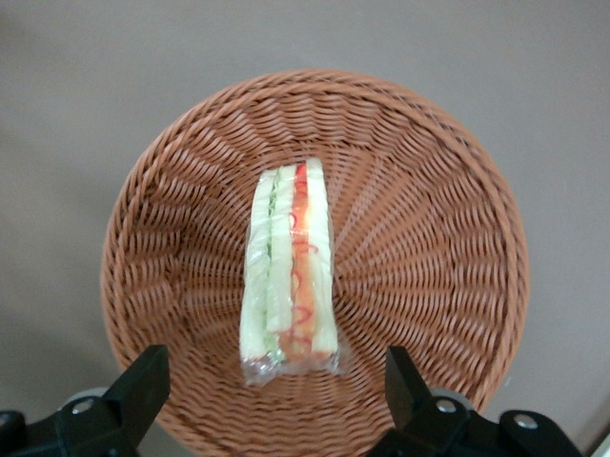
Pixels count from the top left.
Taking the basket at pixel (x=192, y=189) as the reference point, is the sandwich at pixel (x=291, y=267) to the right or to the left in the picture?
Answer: right
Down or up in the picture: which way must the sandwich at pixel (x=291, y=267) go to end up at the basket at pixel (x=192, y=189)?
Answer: up
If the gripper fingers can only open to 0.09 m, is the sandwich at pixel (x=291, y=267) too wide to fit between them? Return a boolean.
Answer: false
